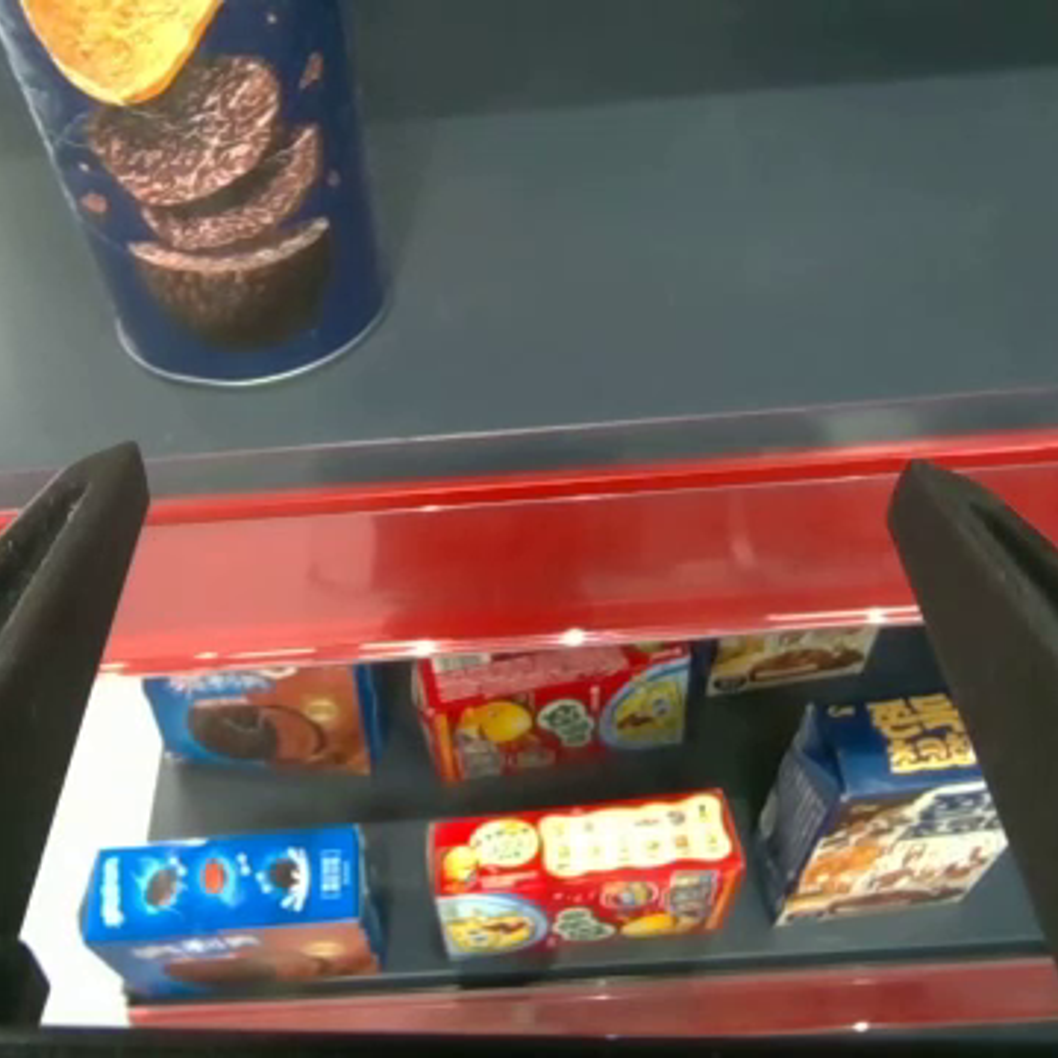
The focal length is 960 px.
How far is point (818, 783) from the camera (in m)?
0.424
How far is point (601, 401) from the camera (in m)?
0.202
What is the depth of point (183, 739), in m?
0.585
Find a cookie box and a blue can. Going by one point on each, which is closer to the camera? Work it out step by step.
Cookie box: at (595, 871), depth: about 45.2 cm
Blue can: at (189, 92), depth: about 16.7 cm
Depths: 16.7 < 45.2
Closer: blue can
